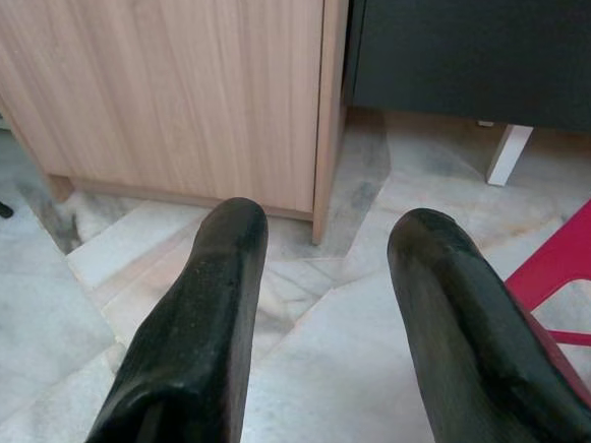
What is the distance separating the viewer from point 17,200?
2.912 ft

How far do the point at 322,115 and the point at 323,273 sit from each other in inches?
12.06

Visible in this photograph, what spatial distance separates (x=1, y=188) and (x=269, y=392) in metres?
0.751

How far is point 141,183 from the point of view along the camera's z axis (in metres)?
0.781

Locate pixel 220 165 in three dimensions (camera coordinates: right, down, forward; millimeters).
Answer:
(-128, -97, 705)

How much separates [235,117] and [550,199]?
73.1cm

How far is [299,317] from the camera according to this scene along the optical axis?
0.709m

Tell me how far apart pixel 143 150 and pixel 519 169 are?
0.848 metres

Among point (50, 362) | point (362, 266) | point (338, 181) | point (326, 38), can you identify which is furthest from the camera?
point (338, 181)

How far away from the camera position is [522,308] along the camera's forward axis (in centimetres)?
6.6

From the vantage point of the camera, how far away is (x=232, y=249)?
0.076 meters

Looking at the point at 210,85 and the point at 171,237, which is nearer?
the point at 210,85

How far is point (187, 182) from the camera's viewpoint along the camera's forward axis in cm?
75.4

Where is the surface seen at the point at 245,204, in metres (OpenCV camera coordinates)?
(-0.012, -0.004, 0.101)

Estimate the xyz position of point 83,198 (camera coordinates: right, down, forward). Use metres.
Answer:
(-0.457, -0.050, 0.892)

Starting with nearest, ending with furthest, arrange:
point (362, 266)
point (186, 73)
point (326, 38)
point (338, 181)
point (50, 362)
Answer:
point (326, 38) < point (186, 73) < point (50, 362) < point (362, 266) < point (338, 181)

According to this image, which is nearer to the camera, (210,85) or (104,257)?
(210,85)

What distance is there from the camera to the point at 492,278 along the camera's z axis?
7.1 cm

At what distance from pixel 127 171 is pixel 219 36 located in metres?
0.347

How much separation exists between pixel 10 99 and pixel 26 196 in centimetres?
27.9

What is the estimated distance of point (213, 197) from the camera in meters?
0.773

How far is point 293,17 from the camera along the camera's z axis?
0.494 metres

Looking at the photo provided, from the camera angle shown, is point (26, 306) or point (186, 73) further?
point (26, 306)
